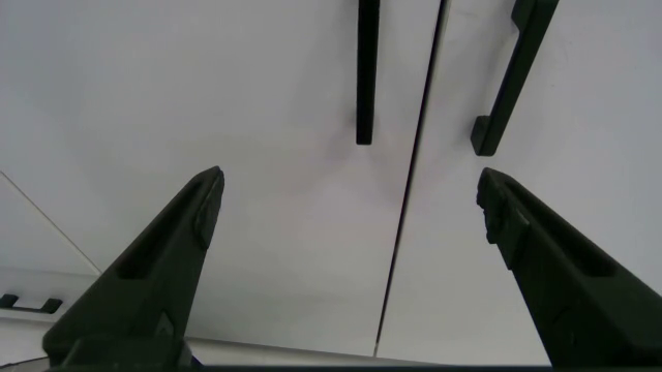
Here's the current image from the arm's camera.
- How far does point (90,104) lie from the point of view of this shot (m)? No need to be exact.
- 0.27 metres
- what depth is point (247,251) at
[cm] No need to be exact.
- 39 centimetres
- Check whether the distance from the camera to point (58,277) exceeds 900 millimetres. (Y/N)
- N
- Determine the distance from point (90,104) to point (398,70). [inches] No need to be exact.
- 9 inches
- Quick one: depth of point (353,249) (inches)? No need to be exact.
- 14 inches
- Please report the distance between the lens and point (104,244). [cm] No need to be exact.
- 42 centimetres
